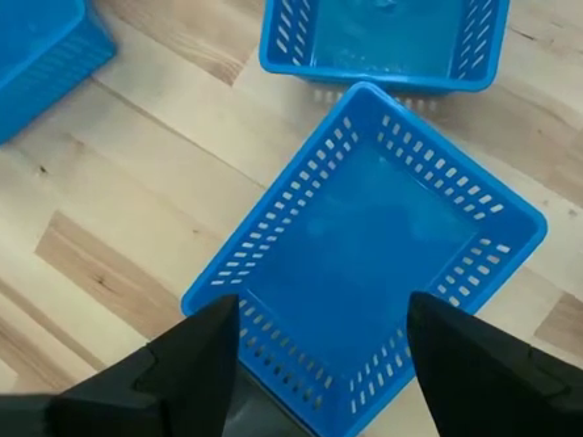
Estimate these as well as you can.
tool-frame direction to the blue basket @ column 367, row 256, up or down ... down
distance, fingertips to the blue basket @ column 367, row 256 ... 6.3 inches
